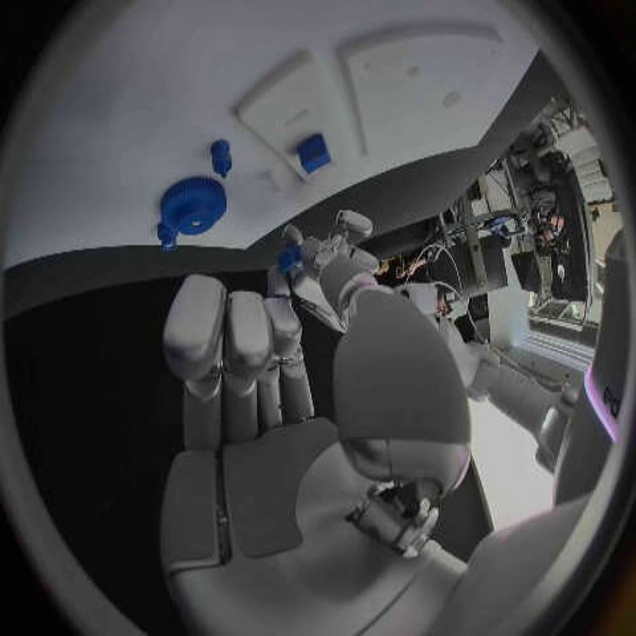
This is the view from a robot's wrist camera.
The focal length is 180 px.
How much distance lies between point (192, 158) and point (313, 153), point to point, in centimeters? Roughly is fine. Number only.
9

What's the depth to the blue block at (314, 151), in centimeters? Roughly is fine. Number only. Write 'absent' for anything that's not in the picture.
11

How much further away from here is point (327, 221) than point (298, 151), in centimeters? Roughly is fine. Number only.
21

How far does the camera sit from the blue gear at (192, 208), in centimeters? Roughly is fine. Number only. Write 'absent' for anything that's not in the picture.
12

